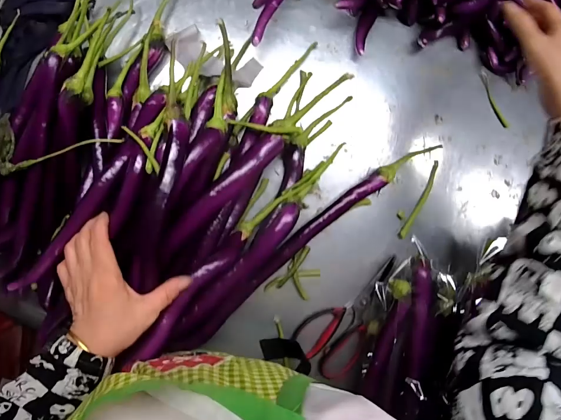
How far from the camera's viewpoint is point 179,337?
15.97 inches

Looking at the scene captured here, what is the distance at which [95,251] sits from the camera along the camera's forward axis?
33.8 cm

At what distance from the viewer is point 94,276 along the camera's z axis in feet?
1.07

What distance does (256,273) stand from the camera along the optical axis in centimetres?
43.3

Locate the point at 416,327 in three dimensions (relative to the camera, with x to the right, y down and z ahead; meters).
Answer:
(0.172, 0.135, 0.405)

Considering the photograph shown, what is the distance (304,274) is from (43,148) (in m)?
0.37

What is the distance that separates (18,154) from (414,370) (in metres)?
0.58

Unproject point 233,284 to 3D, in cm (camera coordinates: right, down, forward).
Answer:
(-5.4, 8.5, 41.1)

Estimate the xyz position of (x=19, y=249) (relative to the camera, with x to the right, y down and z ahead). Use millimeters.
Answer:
(-356, 51, 404)

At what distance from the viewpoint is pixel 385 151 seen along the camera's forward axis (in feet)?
1.58

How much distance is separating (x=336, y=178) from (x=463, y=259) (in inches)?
9.90

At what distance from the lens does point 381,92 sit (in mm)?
479

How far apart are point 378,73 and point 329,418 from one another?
1.415 feet

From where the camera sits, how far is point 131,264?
0.36 metres

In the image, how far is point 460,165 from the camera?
0.49 meters

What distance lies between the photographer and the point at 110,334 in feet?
1.05
